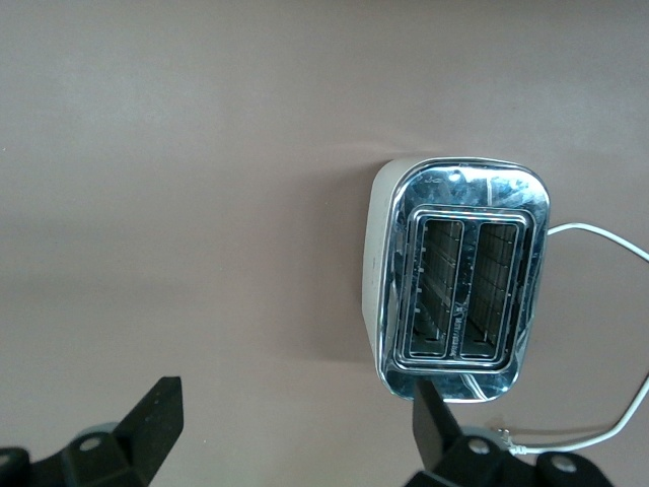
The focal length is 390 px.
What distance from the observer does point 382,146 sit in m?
0.521

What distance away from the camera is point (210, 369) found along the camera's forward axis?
58.9 centimetres

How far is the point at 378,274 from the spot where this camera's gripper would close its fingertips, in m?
0.243

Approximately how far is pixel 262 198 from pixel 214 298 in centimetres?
16.2

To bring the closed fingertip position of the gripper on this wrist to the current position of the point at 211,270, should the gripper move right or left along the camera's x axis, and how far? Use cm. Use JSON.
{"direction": "left", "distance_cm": 15.3}

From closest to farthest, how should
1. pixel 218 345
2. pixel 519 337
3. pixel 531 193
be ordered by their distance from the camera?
pixel 531 193 → pixel 519 337 → pixel 218 345

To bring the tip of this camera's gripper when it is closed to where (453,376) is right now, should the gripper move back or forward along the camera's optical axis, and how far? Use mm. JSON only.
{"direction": "forward", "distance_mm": 230}

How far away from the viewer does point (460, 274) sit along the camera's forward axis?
37.3cm

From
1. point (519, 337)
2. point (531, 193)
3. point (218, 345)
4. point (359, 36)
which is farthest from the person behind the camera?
point (218, 345)

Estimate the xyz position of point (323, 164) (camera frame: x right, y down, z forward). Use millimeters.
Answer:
(-4, -107, 525)

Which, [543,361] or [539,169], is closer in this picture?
[539,169]

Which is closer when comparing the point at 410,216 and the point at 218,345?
the point at 410,216

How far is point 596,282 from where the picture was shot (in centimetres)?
56.7

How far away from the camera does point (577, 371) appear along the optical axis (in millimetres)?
600

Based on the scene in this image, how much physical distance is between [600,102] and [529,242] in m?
0.290

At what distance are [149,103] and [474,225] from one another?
1.397 feet

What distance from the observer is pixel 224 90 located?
50.2 cm

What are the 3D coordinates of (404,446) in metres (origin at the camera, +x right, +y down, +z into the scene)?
(0.124, 0.324, 0.626)

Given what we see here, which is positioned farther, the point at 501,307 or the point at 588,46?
the point at 588,46

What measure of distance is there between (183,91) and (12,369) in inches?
19.16

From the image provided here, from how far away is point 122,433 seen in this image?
0.111 m

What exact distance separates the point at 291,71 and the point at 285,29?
0.050 metres

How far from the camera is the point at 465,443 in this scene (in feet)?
0.348

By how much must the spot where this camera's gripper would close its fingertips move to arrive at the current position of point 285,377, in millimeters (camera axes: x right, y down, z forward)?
(-52, 142, 430)

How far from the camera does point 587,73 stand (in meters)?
0.504

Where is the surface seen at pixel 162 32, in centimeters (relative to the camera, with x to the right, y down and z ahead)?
(-20.6, -26.6, 48.7)

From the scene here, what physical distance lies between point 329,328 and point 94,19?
0.505 meters
